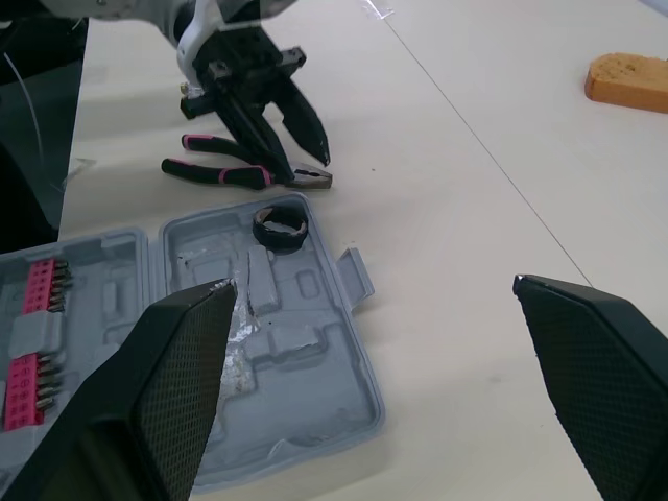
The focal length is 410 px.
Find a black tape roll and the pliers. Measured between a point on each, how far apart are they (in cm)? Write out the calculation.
Black tape roll: pixel (288, 216), depth ~ 32.9 cm
Pliers: pixel (254, 176), depth ~ 35.5 cm
Gap across the image ~ 5.0 cm
Depth gap = 35.5 - 32.9 = 2.6 cm
Distance = sqrt(gap across the image**2 + depth gap**2) = sqrt(5.0**2 + 2.6**2) = 5.6 cm
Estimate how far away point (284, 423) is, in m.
0.240
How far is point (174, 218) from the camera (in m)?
0.322
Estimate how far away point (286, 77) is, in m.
0.307
